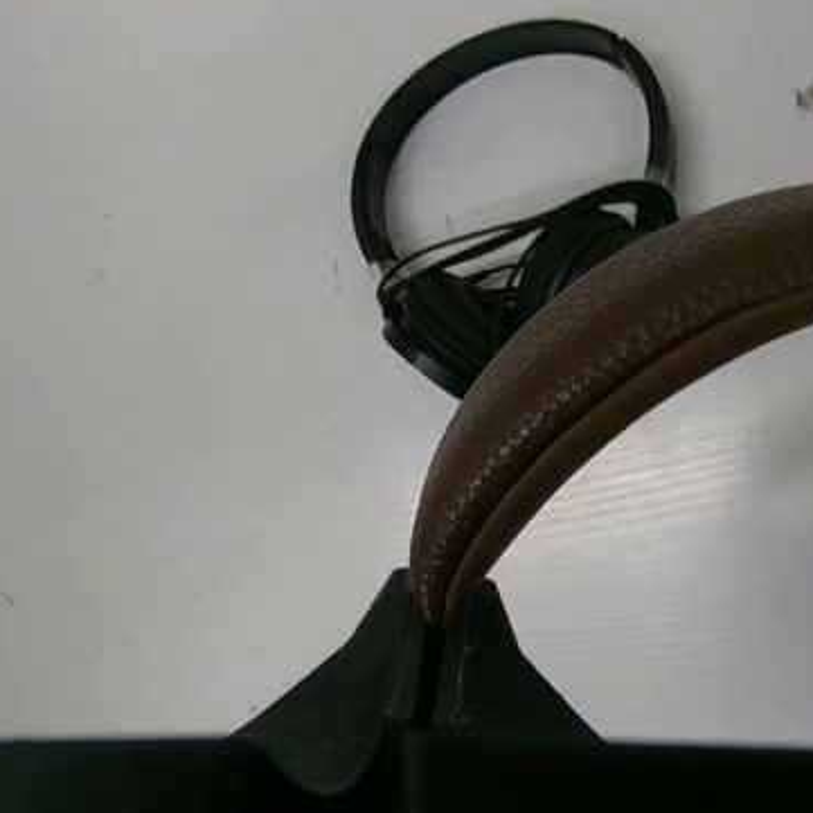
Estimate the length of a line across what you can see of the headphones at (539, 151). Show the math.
True size ~ 14.4 cm
Edges: (379, 281), (648, 63)
Apparent size = sqrt((648 - 379)**2 + (281 - 63)**2) = 346 px
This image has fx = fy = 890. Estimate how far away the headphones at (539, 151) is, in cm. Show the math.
Depth = focal length * true size / apparent size = 890 * 14.4 / 346 = 37.0 cm
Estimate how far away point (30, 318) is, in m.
0.52
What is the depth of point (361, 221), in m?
0.40
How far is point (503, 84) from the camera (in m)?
0.41
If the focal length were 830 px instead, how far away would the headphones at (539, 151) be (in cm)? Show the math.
Depth = focal length * true size / apparent size = 830 * 14.4 / 346 = 34.5 cm
